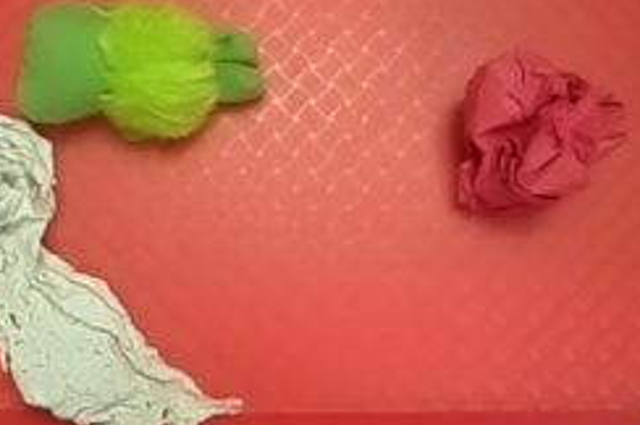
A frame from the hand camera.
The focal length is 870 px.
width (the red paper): 4.8 cm
